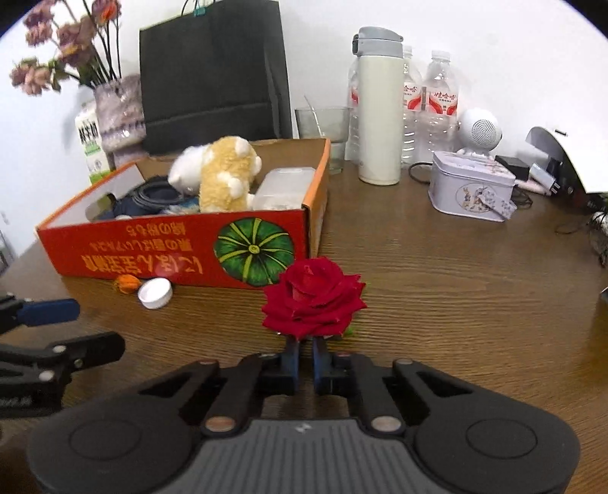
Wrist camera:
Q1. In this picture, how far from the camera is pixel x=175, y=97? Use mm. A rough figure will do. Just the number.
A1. 361

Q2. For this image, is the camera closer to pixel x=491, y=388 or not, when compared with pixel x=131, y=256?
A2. yes

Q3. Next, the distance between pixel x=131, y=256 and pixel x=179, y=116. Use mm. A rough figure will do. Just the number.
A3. 308

